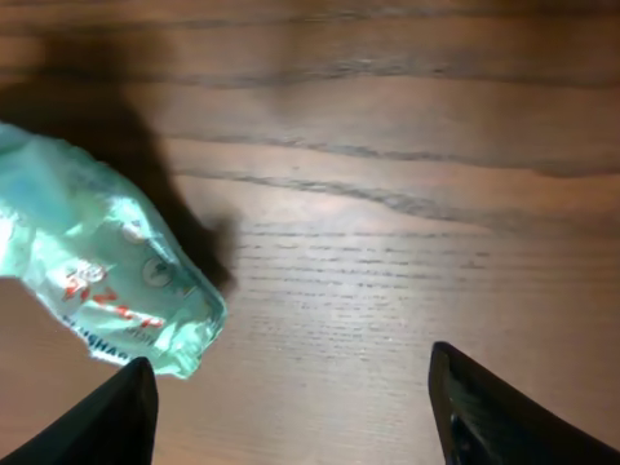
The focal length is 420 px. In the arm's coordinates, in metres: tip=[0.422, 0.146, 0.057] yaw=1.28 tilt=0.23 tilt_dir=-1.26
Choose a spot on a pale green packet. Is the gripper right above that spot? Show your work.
Pale green packet: at (72, 234)
Going straight down, the gripper lands at: (316, 232)
Offset right in the picture ≈ -0.072 m
Offset up in the picture ≈ 0.010 m
Picture right, in the arm's axes = (cos(yaw), sin(yaw)) = (cos(1.28), sin(1.28)) = (0.287, 0.958)
Picture up, in the arm's axes = (-sin(yaw), cos(yaw)) = (-0.958, 0.287)
Move = offset right * picture right + offset up * picture up = -0.072 * (0.287, 0.958) + 0.010 * (-0.958, 0.287) = (-0.030, -0.066) m
Goal = tip + move = (0.422, 0.146) + (-0.030, -0.066) = (0.392, 0.080) m
Length of the move = sqrt((-0.030)^2 + (-0.066)^2) = 0.072 m
Lined up (within 0.02 m)? 0.072 >= 0.02, so no
